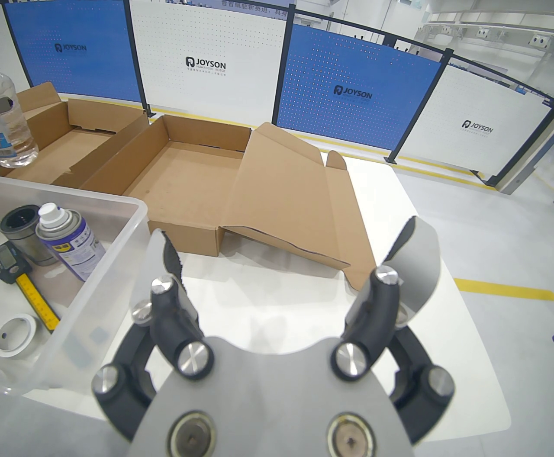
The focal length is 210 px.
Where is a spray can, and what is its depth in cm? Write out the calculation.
Location: (64, 230)
Edges: (54, 252), (85, 221)
Apparent span = √((85 − 54)² + (252 − 221)²) = 44 px
True span ≈ 4.5 cm
Distance = focal length × true span / apparent span = 210 × 4.5 / 44 = 21.5 cm
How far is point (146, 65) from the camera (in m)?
2.00
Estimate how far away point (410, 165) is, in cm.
247.3
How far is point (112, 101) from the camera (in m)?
2.27
